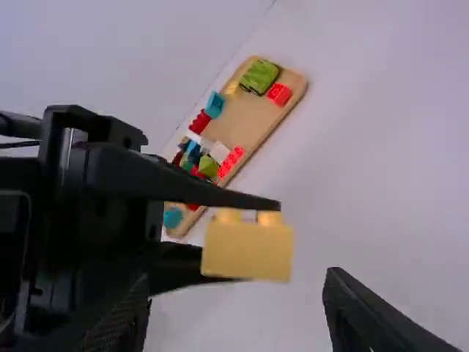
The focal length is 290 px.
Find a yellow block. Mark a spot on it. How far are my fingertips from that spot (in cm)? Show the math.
Where the fingertips would meet: pixel (237, 284), depth ≈ 9.5 cm
Yellow block: pixel (242, 249), depth ≈ 10.3 cm
Forward = object depth − fingertip depth = 10.3 − 9.5 = 0.8 cm
Right of the fingertips ≈ 0.2 cm
Down from the fingertips ≈ -1.0 cm
Distance = √(forward² + right² + down²) = √(0.8² + 0.2² + (-1.0)²) = 1.3 cm
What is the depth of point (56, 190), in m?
0.12
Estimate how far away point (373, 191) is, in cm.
30.2
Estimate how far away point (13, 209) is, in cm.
12.3
